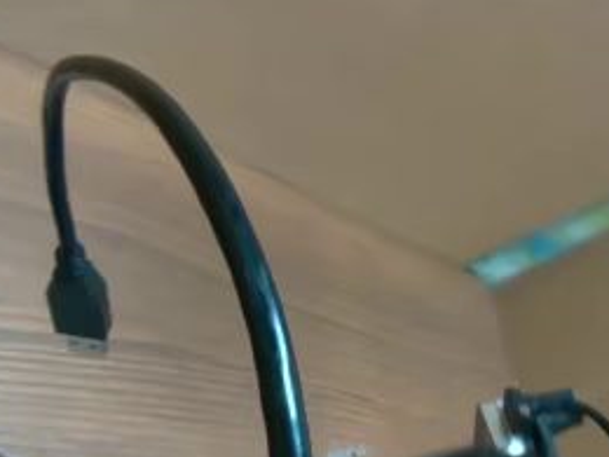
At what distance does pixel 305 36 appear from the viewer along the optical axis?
0.74m

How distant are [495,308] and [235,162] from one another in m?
0.51

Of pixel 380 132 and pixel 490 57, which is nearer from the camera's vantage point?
pixel 490 57

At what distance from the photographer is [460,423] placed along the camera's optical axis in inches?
37.87

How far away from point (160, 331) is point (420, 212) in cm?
45.1

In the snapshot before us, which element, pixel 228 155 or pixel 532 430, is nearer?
pixel 532 430

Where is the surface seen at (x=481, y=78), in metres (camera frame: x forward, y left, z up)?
(0.811, -0.188, 0.159)

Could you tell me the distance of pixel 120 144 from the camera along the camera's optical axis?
2.486 ft

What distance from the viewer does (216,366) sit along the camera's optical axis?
2.338ft

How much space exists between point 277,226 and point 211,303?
163 mm

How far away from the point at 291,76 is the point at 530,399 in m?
0.46

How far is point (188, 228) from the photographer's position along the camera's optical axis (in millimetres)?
771

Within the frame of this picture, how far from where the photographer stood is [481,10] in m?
0.73

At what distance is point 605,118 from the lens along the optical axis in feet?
2.92

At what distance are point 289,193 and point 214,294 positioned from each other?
0.21m

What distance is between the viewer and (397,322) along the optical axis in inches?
37.99

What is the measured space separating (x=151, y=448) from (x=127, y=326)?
0.11m

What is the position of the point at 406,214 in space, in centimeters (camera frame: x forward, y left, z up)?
(101.3, -13.5, 1.8)

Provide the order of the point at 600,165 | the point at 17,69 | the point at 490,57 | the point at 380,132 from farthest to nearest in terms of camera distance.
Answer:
the point at 600,165
the point at 380,132
the point at 490,57
the point at 17,69

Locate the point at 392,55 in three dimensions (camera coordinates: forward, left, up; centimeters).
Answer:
(77.2, -8.9, 17.4)

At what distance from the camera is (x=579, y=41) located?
2.552ft

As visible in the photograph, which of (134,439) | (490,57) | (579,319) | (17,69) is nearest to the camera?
(134,439)

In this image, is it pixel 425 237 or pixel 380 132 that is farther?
pixel 425 237
